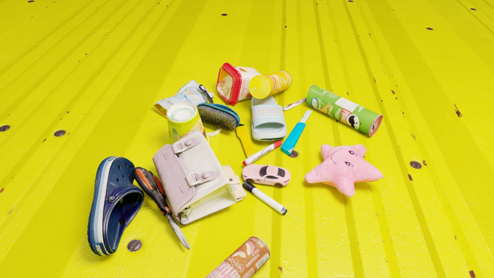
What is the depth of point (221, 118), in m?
1.010
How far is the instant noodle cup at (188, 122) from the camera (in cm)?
94.3
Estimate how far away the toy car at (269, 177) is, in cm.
89.1
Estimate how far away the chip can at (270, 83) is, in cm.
113.1
